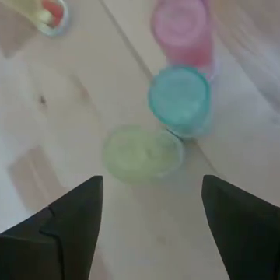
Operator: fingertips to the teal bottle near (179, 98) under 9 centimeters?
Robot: Yes
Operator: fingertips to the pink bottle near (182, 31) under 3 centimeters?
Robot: No
